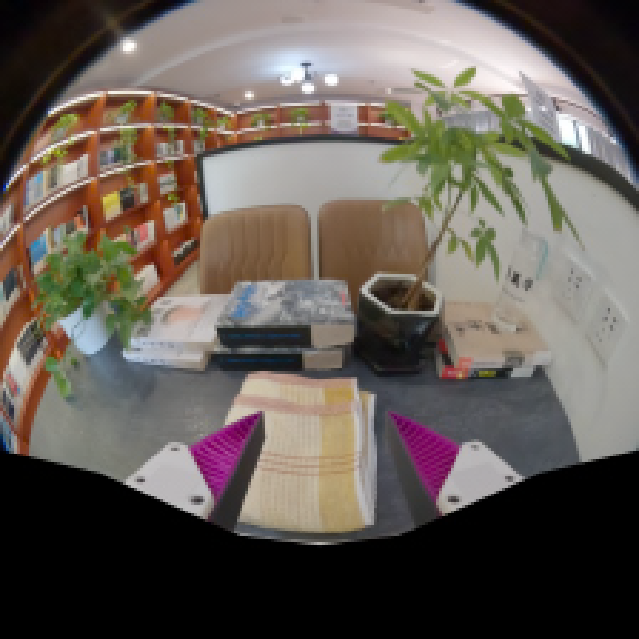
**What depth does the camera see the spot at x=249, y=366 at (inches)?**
23.2

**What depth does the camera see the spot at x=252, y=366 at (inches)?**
23.2

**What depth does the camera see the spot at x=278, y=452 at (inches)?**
15.4

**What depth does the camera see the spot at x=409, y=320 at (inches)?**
22.3

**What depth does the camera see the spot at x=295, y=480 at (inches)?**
13.7

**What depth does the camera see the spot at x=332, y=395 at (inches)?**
19.7

